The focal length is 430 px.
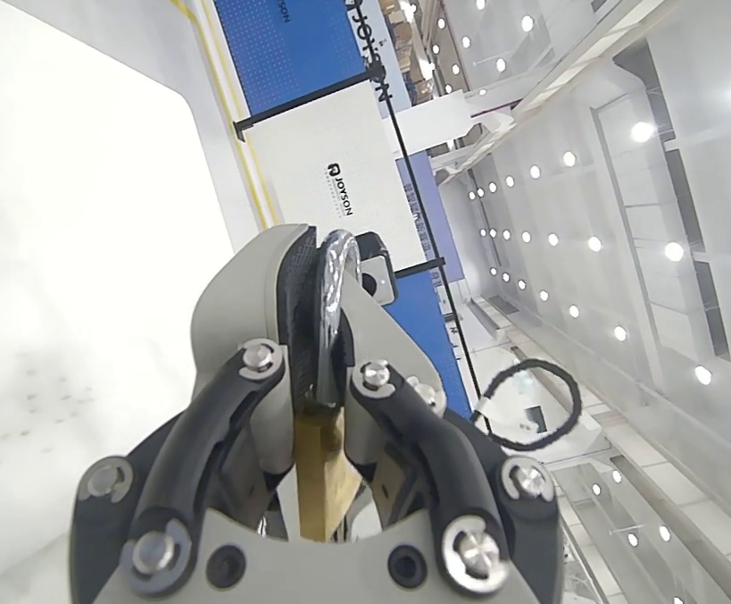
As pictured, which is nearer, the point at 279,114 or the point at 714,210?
the point at 279,114

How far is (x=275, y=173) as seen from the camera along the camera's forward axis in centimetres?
309.9

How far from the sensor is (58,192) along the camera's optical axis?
33.9cm

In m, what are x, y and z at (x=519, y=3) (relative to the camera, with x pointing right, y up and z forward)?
(2.022, 3.863, 5.327)

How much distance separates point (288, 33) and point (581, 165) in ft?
14.214

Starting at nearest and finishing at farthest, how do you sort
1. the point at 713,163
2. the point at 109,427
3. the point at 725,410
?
the point at 109,427 → the point at 713,163 → the point at 725,410

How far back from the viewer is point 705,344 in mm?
4808

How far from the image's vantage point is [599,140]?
16.854 ft

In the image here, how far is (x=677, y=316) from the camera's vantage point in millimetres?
5021

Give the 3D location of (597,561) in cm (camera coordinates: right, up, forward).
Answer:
(301.7, -337.4, 585.4)

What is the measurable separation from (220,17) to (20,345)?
11.115 feet

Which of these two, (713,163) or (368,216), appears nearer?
(368,216)

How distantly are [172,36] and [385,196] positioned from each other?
5.487 ft

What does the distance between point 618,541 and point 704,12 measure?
20.072ft

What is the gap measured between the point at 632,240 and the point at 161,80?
537.5cm

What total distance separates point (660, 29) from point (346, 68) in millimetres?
3088

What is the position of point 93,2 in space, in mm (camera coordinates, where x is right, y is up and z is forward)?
(-1109, 1223, 1518)

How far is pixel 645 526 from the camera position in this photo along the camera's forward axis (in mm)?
5797

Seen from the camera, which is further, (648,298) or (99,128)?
(648,298)

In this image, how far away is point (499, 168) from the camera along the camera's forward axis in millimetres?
7384

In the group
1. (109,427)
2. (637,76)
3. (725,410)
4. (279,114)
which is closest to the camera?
(109,427)

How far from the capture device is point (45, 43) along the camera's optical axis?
1.166 feet

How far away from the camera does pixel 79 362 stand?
32.7 cm
